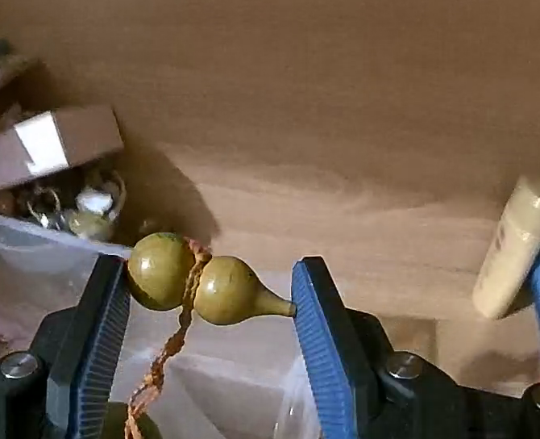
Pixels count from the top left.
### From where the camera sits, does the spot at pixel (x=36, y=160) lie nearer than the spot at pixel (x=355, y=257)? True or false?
True

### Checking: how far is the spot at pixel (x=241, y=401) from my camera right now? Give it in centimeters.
It's 27.2cm away.

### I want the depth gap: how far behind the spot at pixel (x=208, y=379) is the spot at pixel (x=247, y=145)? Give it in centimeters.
That's about 5.2cm.

